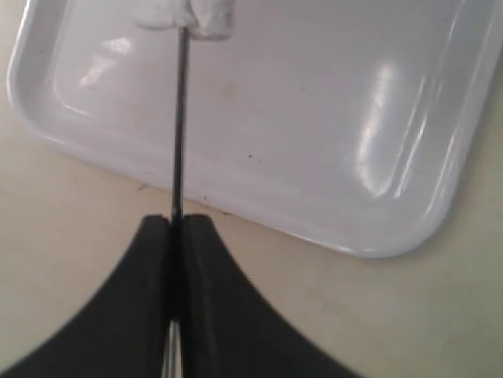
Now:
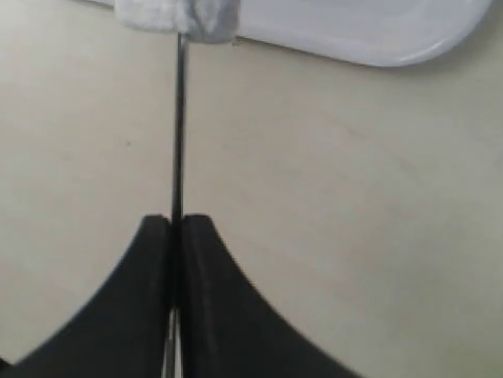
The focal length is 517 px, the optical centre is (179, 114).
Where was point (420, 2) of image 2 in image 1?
[386, 201]
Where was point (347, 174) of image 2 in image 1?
[322, 345]
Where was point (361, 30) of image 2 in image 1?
[336, 218]
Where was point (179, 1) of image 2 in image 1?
moved
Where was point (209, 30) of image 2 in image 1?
moved
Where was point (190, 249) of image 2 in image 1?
on the gripper
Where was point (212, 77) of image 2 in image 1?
hidden
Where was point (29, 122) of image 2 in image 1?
[27, 269]
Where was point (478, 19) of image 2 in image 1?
[434, 226]
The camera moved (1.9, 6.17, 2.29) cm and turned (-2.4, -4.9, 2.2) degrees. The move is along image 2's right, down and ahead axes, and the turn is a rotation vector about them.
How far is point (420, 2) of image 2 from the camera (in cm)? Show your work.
Same point in image 1: (386, 201)
Lens distortion: small
With the camera's turn undone = (386, 201) rotated by (2.4, 4.9, -2.2) degrees = (441, 173)
Shift in y = 173 - 2 = 171 px
Pixels from centre = 173 - 114 = 59 px
Depth = (focal length × move down - pixels from centre × move ahead) / shift = (517 × 6.17 - 59 × 2.29) / 171 = (3189.89 - 135.11) / 171 = 3054.78 / 171 = 17.9 cm
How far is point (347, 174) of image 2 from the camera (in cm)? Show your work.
Same point in image 1: (322, 345)
Lens distortion: small
With the camera's turn undone = (322, 345) rotated by (2.4, 4.9, -2.2) degrees = (376, 319)
Shift in y = 319 - 174 = 145 px
Pixels from centre = 319 - 114 = 205 px
Depth = (focal length × move down - pixels from centre × move ahead) / shift = (517 × 6.17 - 205 × 2.29) / 145 = (3189.89 - 469.45) / 145 = 2720.44 / 145 = 18.8 cm
